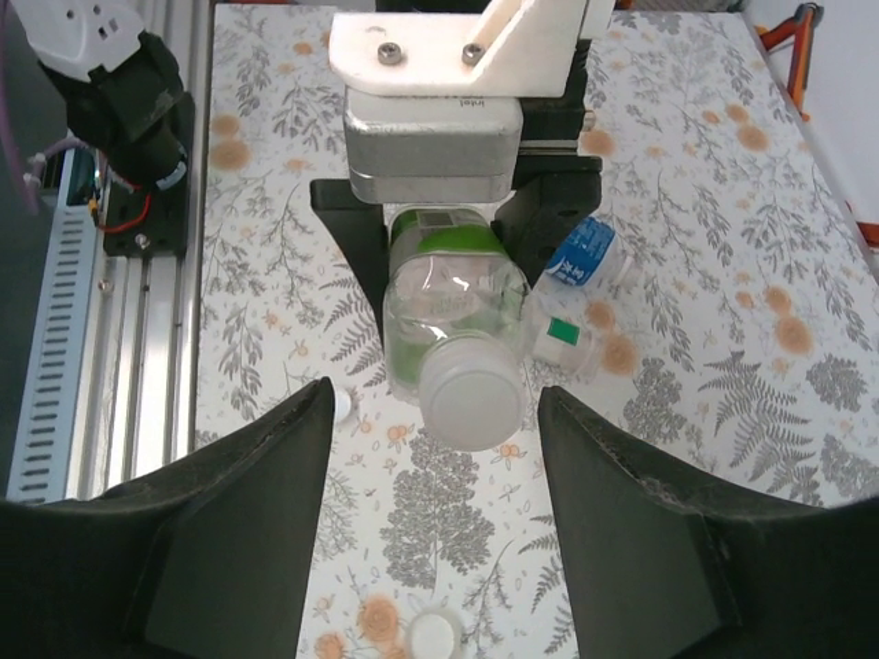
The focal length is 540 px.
(1) Report the vector from the camera to the blue label as three numbers in cm, with axes x right, y up, z backward.
Solution: 12.1, 6.0, -49.2
